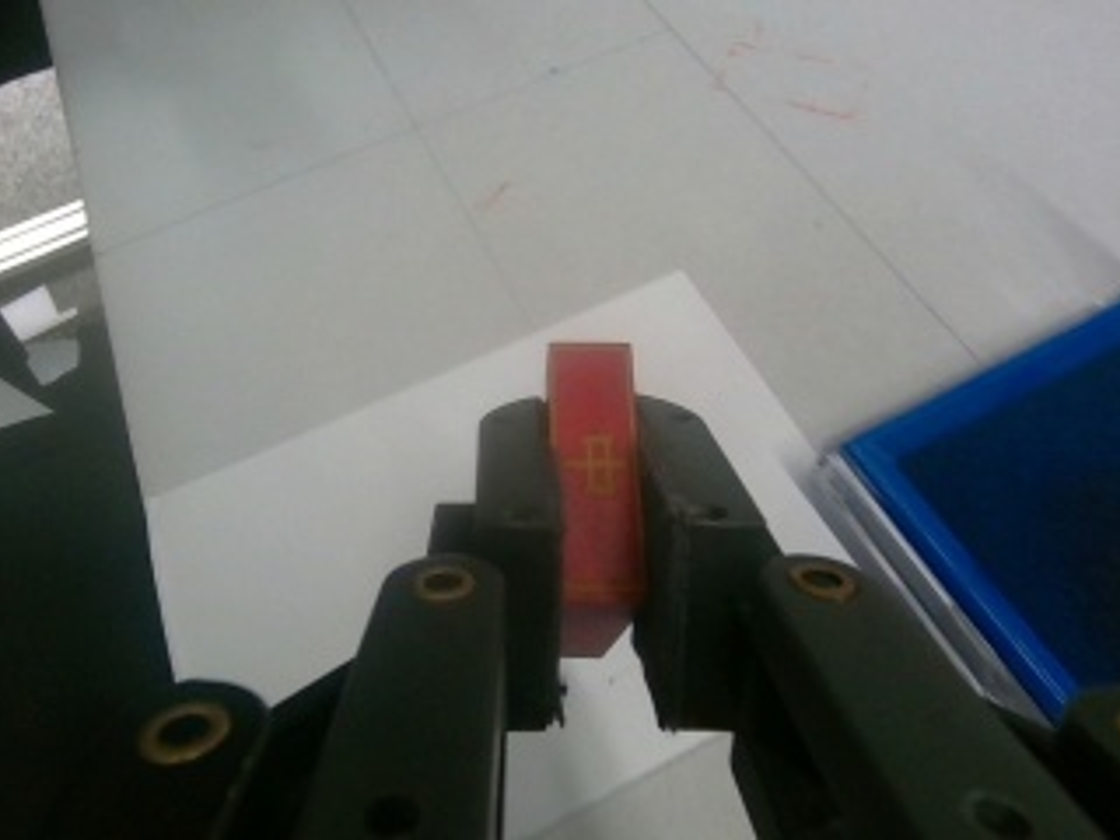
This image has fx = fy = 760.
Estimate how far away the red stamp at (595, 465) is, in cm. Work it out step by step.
Real span ≈ 3.9 cm
Opposite edges: (587, 345), (608, 645)
Apparent span = √((608 - 587)² + (645 - 345)²) = 301 px
Distance from the camera = focal length × real span / apparent span = 760 × 3.9 / 301 = 9.8 cm
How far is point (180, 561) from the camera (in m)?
0.178
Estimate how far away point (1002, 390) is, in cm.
16.0
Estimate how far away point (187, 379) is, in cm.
20.4
